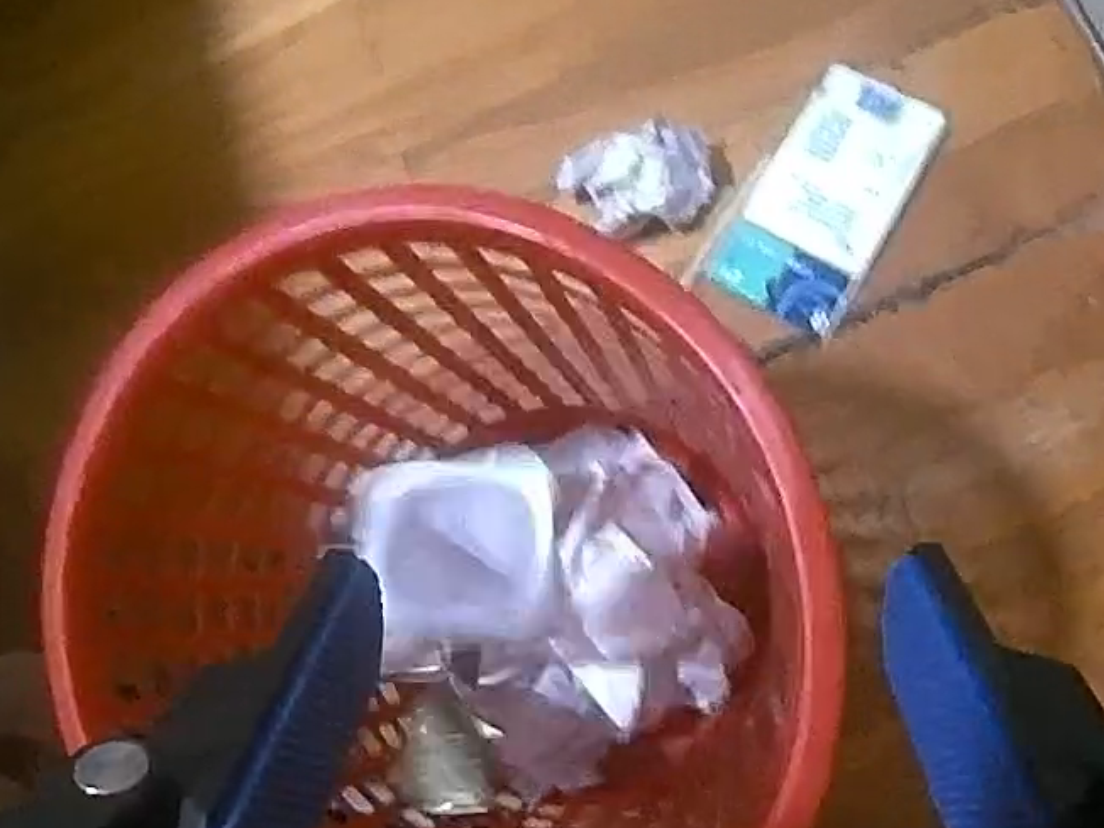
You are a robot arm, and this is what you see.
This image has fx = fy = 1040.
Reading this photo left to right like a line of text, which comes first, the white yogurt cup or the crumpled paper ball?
The white yogurt cup.

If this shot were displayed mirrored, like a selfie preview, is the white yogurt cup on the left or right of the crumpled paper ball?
Right.

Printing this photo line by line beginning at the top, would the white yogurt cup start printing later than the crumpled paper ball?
Yes.

